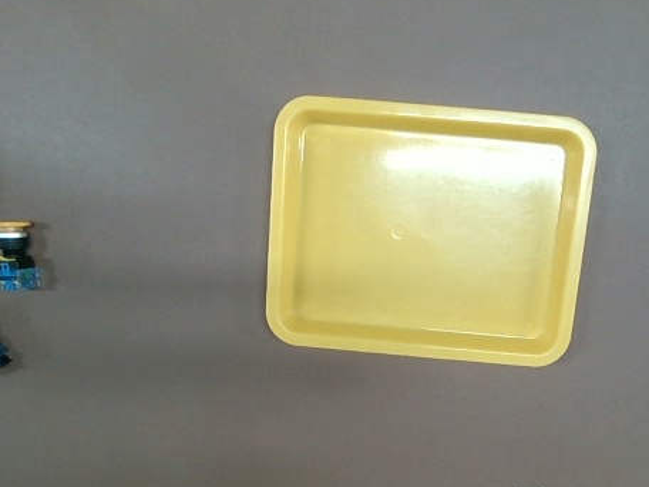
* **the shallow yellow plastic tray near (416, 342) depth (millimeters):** 608
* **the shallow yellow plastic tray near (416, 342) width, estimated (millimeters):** 335
